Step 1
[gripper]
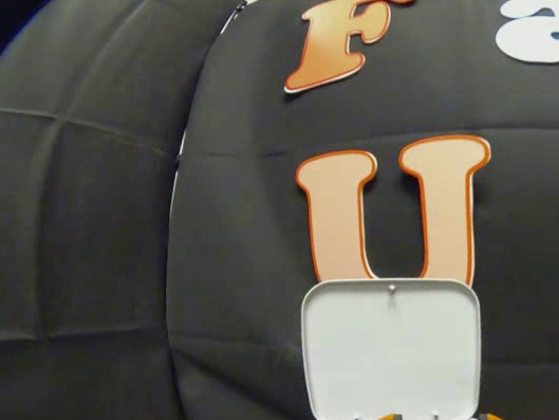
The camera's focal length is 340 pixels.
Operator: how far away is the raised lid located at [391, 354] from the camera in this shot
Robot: 312 mm
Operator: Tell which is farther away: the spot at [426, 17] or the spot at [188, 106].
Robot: the spot at [188, 106]
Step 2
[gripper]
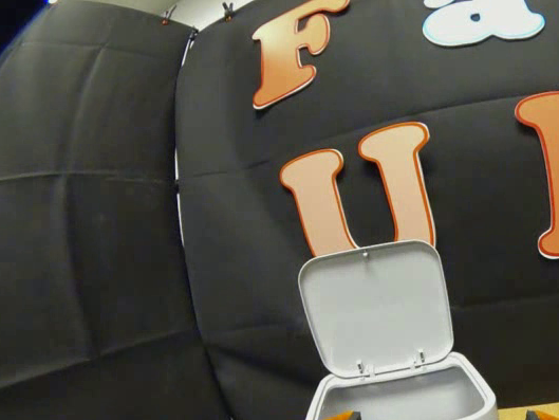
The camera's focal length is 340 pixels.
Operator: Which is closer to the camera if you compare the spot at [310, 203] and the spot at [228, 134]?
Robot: the spot at [310, 203]
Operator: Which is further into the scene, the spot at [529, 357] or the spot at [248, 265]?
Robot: the spot at [248, 265]
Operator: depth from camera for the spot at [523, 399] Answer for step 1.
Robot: 331 mm
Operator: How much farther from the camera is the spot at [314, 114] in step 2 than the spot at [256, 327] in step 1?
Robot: 110 mm
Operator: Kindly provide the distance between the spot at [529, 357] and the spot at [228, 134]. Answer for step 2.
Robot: 889 mm
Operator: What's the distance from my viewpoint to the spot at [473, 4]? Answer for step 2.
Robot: 506 mm
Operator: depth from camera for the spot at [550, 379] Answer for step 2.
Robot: 407 mm
